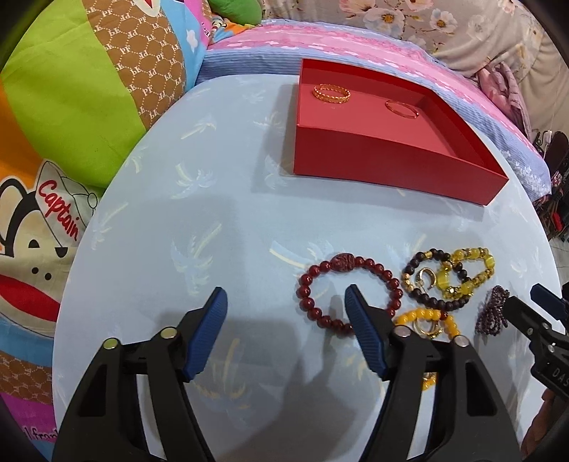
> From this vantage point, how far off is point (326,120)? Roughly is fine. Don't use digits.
nine inches
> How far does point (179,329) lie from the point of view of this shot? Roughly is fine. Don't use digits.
three inches
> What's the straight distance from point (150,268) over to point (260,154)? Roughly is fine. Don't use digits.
six inches
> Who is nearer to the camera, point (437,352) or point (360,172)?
point (437,352)
